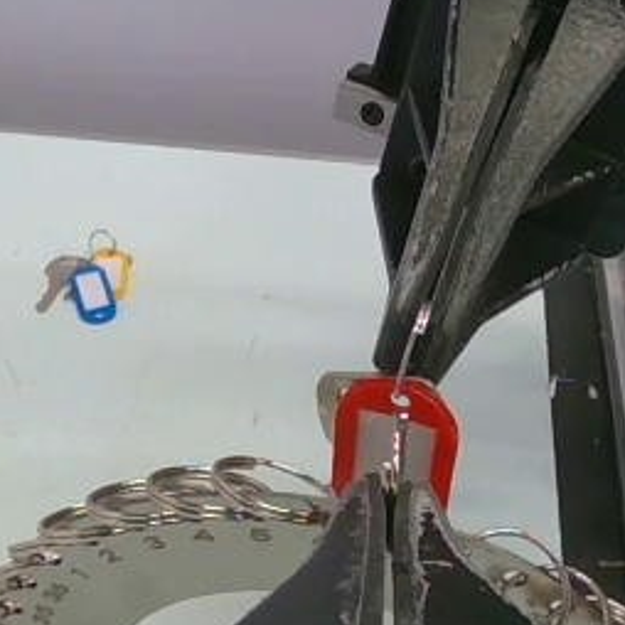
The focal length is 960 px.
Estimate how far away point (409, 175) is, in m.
0.21
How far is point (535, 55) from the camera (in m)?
0.18
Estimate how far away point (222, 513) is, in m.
0.17
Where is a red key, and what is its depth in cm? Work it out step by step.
Position in the image: (367, 414)
Edges: (336, 429), (458, 443)
Apparent size = √((458 - 336)² + (443 - 429)²) = 123 px
Actual size ≈ 2.2 cm
Depth = focal length × actual size / apparent size = 960 × 2.2 / 123 = 17.2 cm
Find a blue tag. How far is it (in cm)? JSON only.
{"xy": [92, 286], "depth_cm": 58.8}
